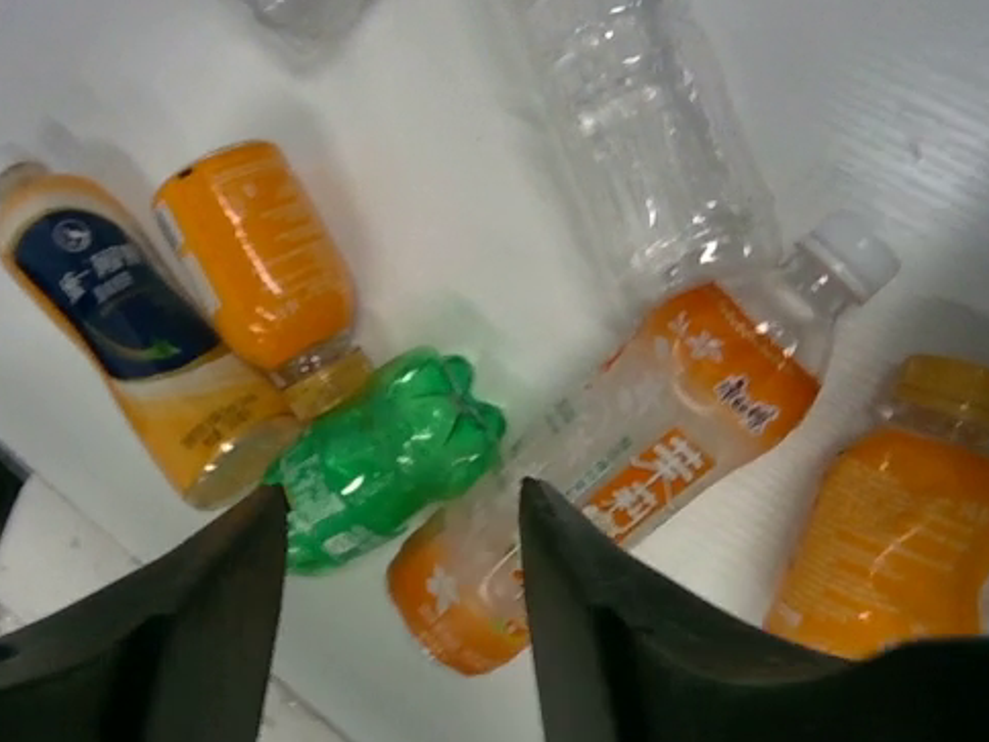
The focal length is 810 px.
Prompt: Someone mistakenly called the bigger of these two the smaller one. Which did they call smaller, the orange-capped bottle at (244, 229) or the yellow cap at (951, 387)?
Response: the orange-capped bottle

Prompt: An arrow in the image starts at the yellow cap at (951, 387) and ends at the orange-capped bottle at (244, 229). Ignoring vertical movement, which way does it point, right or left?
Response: left

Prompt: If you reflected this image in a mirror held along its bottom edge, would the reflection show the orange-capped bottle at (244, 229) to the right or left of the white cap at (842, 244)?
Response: left

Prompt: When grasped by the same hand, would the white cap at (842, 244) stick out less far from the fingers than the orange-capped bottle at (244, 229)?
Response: yes

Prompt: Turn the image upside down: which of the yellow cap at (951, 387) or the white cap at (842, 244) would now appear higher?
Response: the yellow cap

